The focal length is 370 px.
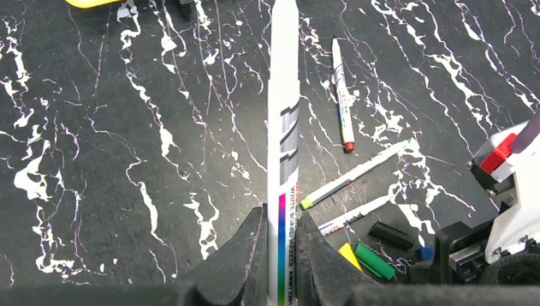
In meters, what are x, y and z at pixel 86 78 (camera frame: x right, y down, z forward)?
(-0.184, -0.074, 0.382)

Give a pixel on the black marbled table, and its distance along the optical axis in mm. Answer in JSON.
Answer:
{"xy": [61, 133], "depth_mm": 362}

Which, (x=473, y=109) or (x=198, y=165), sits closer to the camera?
(x=198, y=165)

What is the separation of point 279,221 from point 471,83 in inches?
14.84

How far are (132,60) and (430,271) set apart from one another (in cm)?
34.5

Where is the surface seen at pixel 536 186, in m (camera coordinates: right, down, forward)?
(0.142, 0.018, 0.188)

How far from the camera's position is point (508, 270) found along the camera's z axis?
0.215 meters

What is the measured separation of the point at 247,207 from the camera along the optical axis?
348mm

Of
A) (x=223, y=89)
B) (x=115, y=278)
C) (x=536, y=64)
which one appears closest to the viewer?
(x=115, y=278)

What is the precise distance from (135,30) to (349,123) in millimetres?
246

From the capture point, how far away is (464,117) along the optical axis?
39.2cm

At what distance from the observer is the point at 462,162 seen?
14.77 inches

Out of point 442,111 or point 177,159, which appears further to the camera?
point 442,111

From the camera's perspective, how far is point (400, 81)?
0.402 metres

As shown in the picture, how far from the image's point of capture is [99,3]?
38.0cm

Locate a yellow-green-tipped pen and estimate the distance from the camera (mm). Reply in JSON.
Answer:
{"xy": [356, 173], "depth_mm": 357}

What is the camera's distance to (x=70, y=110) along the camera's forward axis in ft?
1.215

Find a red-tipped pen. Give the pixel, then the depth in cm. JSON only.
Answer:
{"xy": [343, 93], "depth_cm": 38.2}

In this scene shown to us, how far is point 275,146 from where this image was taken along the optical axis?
11.6 cm

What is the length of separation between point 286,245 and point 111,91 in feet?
1.048
